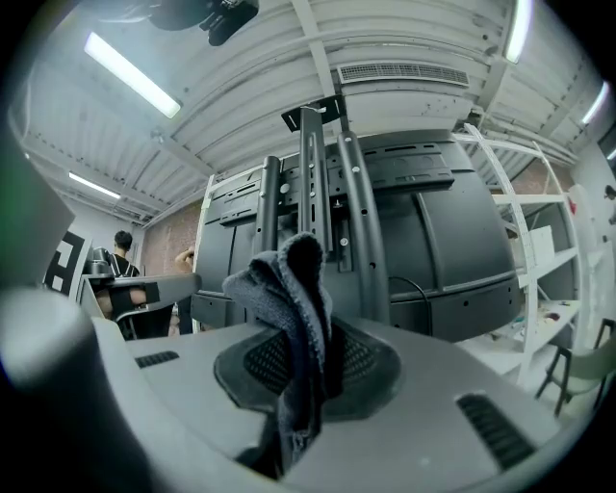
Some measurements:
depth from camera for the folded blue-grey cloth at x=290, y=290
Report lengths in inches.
The camera is 2.8 inches from the folded blue-grey cloth at x=290, y=290.
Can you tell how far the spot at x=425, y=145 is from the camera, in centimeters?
About 26.6 centimeters.
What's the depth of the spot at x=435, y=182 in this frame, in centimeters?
Maybe 24.7 centimeters.
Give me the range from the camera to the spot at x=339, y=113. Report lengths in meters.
Roughly 0.489 meters.
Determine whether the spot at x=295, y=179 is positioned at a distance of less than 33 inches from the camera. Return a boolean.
True
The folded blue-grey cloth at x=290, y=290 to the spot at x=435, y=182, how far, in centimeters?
Somewhere around 36.6 centimeters.
